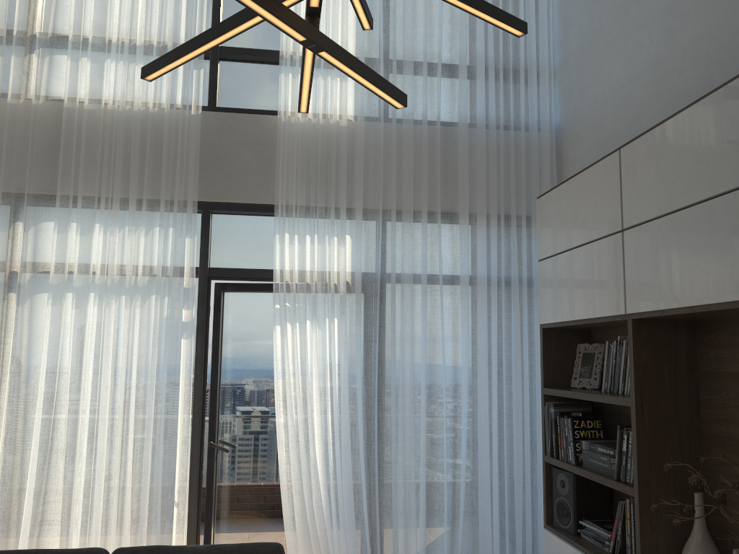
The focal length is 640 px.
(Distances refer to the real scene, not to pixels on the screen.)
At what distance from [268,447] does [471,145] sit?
97.4 inches

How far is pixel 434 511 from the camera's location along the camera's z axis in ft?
13.1

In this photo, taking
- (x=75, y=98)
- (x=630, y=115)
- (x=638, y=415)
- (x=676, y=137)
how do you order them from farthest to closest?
1. (x=75, y=98)
2. (x=630, y=115)
3. (x=638, y=415)
4. (x=676, y=137)

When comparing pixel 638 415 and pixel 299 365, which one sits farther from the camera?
pixel 299 365

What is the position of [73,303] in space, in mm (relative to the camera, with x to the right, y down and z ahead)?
(-1771, 157, 3826)

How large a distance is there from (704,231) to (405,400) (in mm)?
2164

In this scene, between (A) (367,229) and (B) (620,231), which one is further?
(A) (367,229)

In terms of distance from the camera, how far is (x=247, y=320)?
442 cm

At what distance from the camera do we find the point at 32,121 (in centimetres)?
395

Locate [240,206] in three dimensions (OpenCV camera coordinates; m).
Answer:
(-0.86, -0.47, 4.28)

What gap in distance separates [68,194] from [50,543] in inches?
82.0

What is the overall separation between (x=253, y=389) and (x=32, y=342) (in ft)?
4.57

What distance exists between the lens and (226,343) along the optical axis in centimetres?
441

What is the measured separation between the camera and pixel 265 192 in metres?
4.26

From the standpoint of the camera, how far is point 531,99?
4442 mm

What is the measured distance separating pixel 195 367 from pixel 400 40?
2.61 metres

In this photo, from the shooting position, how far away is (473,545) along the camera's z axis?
13.4 feet

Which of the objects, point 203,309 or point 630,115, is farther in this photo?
point 203,309

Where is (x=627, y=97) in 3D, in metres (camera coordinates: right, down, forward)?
(1.45, -1.01, 3.61)

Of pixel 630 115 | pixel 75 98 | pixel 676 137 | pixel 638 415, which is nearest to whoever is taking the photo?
pixel 676 137

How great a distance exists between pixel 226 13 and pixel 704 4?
3.05 m

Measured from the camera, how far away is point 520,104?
4.43 metres

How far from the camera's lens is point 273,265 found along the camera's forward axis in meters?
4.06
